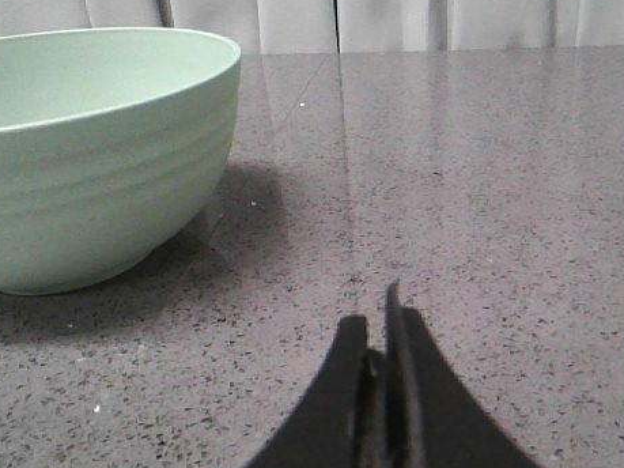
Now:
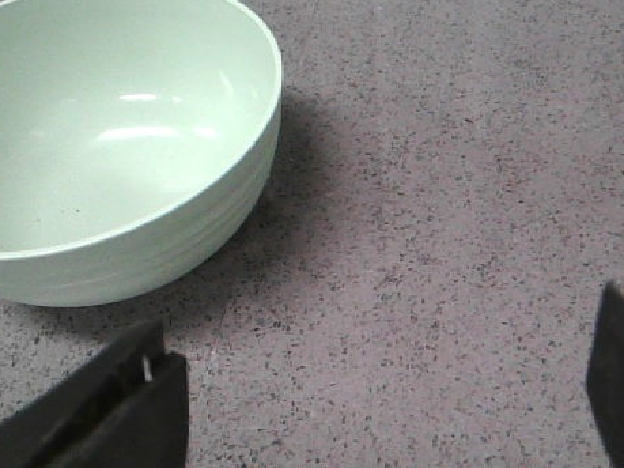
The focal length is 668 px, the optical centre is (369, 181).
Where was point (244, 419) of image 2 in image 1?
[168, 401]
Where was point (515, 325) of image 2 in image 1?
[499, 309]
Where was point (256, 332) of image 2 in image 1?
[195, 328]
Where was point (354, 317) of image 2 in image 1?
[312, 311]
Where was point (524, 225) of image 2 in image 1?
[500, 236]
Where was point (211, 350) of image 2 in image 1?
[139, 344]
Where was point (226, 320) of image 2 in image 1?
[161, 319]
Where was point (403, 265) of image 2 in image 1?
[369, 270]
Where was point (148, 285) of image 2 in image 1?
[73, 241]
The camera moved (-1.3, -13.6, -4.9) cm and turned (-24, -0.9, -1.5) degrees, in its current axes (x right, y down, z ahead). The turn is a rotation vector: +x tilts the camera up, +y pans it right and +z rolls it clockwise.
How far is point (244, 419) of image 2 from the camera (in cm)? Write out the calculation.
Same point in image 1: (168, 401)
Lens distortion: small
With the camera's turn undone = (168, 401) rotated by (24, 0.9, 1.5) degrees = (186, 108)
Shift in y = 108 − 419 = -311 px
Pixels from centre = 108 − 181 = -73 px
Depth = (focal length × move down − pixels from centre × move ahead) / shift = (668 × (-13.6) − (-73) × (-4.9)) / (-311) = (-9084.8 − 357.7) / (-311) = -9442.5 / (-311) = 30.4 cm
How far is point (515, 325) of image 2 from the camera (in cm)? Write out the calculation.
Same point in image 1: (499, 309)
Lens distortion: small
With the camera's turn undone = (499, 309) rotated by (24, 0.9, 1.5) degrees = (511, 28)
Shift in y = 28 − 325 = -297 px
Pixels from centre = 28 − 181 = -153 px
Depth = (focal length × move down − pixels from centre × move ahead) / shift = (668 × (-13.6) − (-153) × (-4.9)) / (-297) = (-9084.8 − 749.7) / (-297) = -9834.5 / (-297) = 33.1 cm
